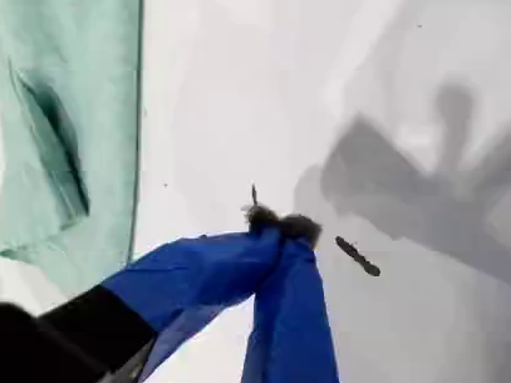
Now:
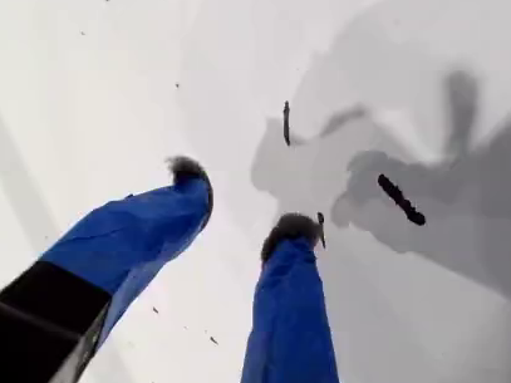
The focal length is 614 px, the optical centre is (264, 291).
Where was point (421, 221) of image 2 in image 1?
[376, 273]
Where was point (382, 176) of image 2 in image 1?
[338, 237]
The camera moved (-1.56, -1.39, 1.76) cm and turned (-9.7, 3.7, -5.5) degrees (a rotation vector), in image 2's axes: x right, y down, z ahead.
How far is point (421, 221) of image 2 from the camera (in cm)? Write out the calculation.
Same point in image 1: (376, 273)
Lens distortion: small
With the camera's turn undone = (376, 273) rotated by (9.7, -3.7, 5.5) degrees = (343, 177)
Shift in x = 343 - 421 = -78 px
Pixels from centre = 343 - 264 = 79 px
Depth = (focal length * move right - pixels from centre * move ahead) / shift = (614 * (-1.56) - 79 * 1.76) / (-78) = (-957.84 - 139.04) / (-78) = -1096.88 / (-78) = 14.1 cm
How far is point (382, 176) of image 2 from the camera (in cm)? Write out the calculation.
Same point in image 1: (338, 237)
Lens distortion: small
With the camera's turn undone = (338, 237) rotated by (9.7, -3.7, 5.5) degrees = (310, 136)
Shift in x = 310 - 382 = -72 px
Pixels from centre = 310 - 264 = 46 px
Depth = (focal length * move right - pixels from centre * move ahead) / shift = (614 * (-1.56) - 46 * 1.76) / (-72) = (-957.84 - 80.96) / (-72) = -1038.8 / (-72) = 14.4 cm
